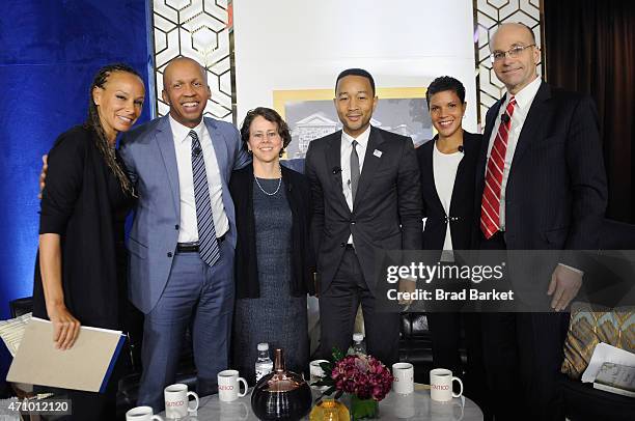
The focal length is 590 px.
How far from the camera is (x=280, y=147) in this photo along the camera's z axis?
2787mm

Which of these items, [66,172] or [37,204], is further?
[37,204]

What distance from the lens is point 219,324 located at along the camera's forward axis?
104 inches

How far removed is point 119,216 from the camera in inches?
95.6

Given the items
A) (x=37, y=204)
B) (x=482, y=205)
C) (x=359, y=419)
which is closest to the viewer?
(x=359, y=419)

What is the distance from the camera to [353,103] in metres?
2.71

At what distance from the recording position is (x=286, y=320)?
2803 millimetres

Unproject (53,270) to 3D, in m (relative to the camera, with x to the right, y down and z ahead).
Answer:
(-0.97, 0.22, 2.18)

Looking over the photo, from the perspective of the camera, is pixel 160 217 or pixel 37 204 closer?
pixel 160 217

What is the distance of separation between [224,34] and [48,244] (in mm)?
2845

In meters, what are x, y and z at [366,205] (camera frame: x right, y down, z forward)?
(0.22, -0.02, 2.69)

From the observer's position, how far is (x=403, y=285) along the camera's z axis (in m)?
2.72

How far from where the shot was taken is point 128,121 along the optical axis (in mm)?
2385

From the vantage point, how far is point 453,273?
2.82m

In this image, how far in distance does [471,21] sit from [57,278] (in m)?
3.66

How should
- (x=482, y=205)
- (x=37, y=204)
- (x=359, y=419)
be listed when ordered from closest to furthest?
(x=359, y=419) → (x=482, y=205) → (x=37, y=204)

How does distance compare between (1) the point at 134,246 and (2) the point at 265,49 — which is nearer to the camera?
(1) the point at 134,246

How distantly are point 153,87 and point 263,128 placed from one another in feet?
7.07

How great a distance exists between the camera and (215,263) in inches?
102

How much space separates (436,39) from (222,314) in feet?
9.77

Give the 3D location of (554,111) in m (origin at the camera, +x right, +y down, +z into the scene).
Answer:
(0.91, -0.38, 2.28)

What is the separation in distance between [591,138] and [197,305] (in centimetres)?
175

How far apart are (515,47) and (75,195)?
1.80 m
